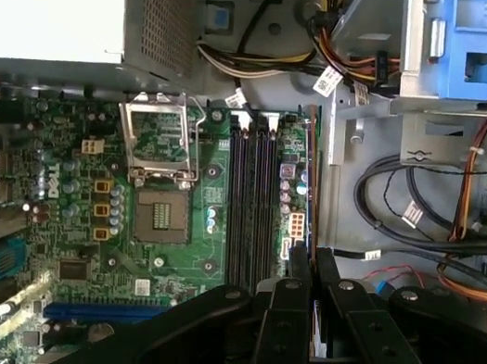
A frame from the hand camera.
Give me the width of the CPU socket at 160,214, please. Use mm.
Approx. 41 millimetres.
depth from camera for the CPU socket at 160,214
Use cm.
Approx. 28.2 centimetres.
